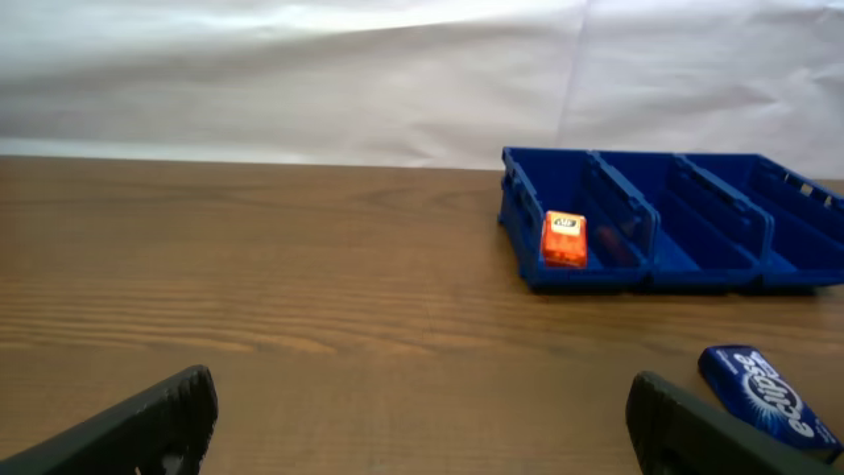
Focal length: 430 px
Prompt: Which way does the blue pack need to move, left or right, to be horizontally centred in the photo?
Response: Left

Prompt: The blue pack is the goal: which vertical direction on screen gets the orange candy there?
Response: Down

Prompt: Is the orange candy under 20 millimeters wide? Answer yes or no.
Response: No

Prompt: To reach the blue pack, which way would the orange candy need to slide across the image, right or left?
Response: Right

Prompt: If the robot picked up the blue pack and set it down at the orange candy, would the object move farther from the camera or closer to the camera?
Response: Farther

